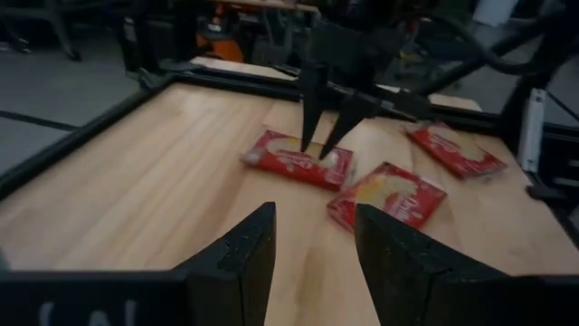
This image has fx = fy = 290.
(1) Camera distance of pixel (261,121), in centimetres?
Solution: Roughly 59.0 cm from the viewpoint.
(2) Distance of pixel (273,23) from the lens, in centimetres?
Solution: About 326.8 cm.
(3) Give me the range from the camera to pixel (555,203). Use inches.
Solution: 18.1 in, roughly.
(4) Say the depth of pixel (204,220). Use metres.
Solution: Roughly 0.373 m.
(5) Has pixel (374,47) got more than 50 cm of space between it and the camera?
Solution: no
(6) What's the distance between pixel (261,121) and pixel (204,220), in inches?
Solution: Somewhere around 10.8 in.
